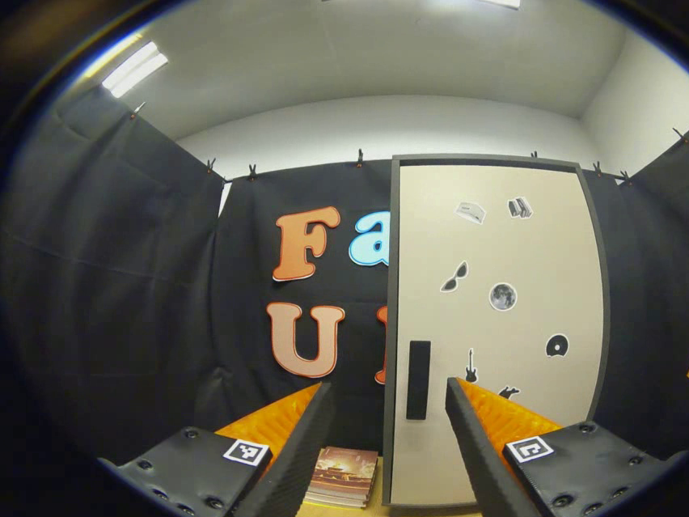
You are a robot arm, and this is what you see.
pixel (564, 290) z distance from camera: 0.289 m
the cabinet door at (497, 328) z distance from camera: 0.317 m
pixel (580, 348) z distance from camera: 0.250 m
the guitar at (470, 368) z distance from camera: 0.313 m
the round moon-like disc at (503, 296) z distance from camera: 0.327 m
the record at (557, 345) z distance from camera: 0.272 m
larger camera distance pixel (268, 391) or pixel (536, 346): Pixel (268, 391)
